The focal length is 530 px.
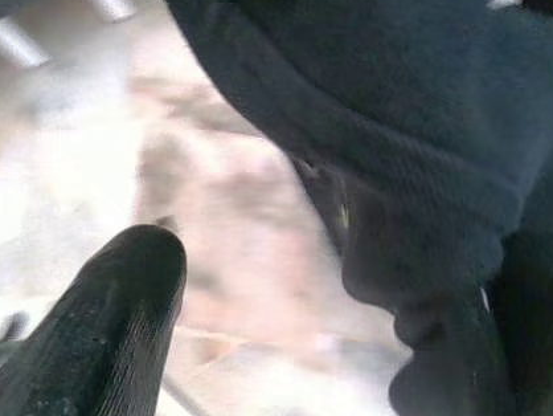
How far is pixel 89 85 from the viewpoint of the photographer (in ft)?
2.978

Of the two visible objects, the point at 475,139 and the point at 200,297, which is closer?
the point at 475,139

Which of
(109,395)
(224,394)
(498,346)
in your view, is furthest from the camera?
(224,394)

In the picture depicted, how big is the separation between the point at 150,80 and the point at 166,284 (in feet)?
2.819

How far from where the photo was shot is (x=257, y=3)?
0.065 m

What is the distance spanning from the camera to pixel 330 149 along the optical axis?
0.227ft

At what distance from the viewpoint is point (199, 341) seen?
75.1 centimetres

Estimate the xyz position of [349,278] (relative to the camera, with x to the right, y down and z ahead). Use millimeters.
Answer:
(13, 13, 94)

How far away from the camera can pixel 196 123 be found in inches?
33.85

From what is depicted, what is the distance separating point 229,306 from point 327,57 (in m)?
0.717

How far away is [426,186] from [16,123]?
0.974 metres

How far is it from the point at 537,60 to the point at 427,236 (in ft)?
0.105

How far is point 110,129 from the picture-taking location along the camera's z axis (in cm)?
88.1

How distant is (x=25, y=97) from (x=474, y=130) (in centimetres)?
98.3

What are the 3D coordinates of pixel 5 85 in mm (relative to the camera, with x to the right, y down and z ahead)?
(-467, -210, 937)

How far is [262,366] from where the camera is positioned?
723 millimetres

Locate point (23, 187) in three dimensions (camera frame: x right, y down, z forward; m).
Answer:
(-0.418, -0.032, 0.887)

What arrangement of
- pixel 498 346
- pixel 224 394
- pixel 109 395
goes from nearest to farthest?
pixel 109 395
pixel 498 346
pixel 224 394

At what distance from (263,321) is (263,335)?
20mm

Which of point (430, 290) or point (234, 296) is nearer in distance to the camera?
point (430, 290)

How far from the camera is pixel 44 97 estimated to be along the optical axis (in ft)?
3.007

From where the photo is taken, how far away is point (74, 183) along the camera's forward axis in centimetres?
87.0

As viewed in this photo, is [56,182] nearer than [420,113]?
No
